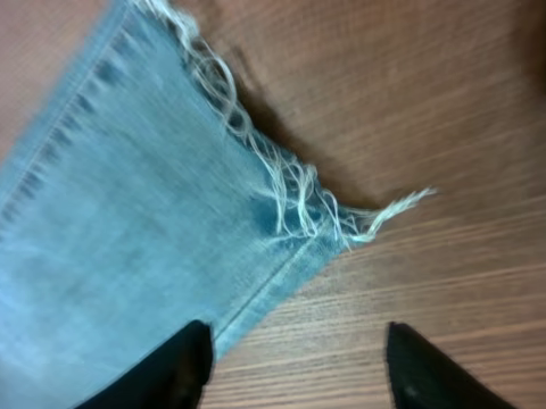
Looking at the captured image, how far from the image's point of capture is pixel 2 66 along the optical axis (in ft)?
0.590

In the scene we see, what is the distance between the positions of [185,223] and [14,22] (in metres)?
0.114

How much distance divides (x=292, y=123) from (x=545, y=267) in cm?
10.5

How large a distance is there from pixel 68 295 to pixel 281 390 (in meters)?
0.144

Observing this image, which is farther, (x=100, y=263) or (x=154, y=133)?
(x=100, y=263)

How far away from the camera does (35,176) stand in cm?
20.3

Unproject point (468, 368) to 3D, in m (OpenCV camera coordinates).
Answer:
(0.084, 0.071, 0.153)

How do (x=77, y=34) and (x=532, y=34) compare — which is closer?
(x=532, y=34)

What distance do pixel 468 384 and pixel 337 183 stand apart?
0.297 ft

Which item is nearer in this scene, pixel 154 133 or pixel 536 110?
pixel 536 110

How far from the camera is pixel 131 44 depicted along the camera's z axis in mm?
150

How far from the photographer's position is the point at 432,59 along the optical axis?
0.112 meters

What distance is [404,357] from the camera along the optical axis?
79 mm

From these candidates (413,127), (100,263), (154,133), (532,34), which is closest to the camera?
(532,34)

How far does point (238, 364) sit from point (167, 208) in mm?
97

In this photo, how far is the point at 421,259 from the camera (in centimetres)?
14.0

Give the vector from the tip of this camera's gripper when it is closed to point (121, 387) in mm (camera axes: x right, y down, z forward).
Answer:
(-31, -5, -34)

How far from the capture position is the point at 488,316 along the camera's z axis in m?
0.139

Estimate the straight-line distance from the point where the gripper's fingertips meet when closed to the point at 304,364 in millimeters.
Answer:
105

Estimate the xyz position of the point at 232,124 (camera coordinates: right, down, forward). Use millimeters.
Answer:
(-16, -32, 147)

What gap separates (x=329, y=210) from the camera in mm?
146

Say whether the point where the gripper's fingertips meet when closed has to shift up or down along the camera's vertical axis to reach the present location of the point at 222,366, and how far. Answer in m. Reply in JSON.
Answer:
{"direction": "down", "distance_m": 0.058}

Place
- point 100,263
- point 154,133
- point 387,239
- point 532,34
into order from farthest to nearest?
1. point 100,263
2. point 154,133
3. point 387,239
4. point 532,34

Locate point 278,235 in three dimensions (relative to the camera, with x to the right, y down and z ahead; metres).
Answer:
(0.003, 0.014, 0.161)

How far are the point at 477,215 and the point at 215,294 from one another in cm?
12.8

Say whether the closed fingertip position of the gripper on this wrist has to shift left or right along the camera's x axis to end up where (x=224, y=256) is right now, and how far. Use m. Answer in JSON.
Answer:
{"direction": "left", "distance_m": 0.029}

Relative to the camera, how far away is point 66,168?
0.192 meters
